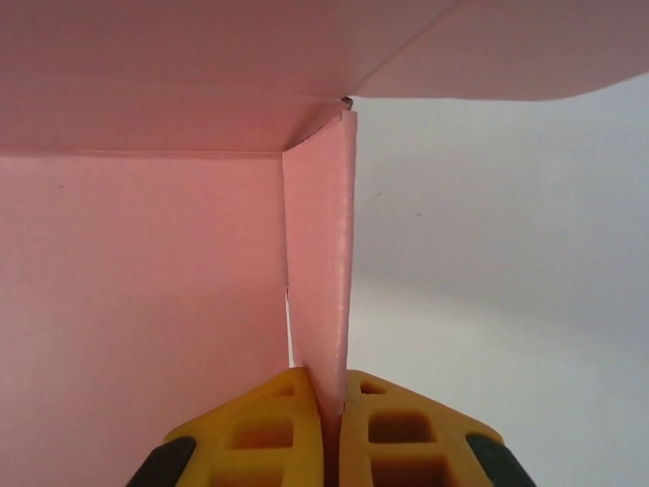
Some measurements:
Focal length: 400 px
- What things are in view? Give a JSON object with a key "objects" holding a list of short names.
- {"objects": ["pink cardboard box", "orange gripper fingers", "white surface"]}
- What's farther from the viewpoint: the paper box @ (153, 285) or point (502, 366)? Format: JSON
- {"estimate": "point (502, 366)"}
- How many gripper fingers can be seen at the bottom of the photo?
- Two gripper fingers can be seen.
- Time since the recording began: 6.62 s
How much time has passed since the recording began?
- 6.62 seconds
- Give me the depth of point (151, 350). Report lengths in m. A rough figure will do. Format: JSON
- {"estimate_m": 0.14}
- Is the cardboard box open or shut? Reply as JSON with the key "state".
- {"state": "open"}
